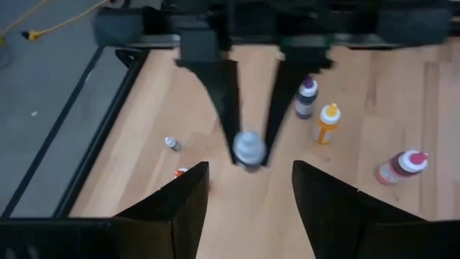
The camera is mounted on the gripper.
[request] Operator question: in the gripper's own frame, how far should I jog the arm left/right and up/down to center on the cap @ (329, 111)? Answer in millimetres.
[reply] right 134mm, down 33mm
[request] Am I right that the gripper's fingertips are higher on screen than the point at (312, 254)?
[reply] yes
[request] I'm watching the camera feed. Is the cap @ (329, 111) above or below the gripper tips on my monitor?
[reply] above
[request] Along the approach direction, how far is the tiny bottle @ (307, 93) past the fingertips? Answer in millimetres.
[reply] approx. 280mm
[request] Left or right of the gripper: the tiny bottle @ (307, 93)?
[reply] right
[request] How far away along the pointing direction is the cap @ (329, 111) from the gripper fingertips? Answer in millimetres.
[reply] approx. 238mm
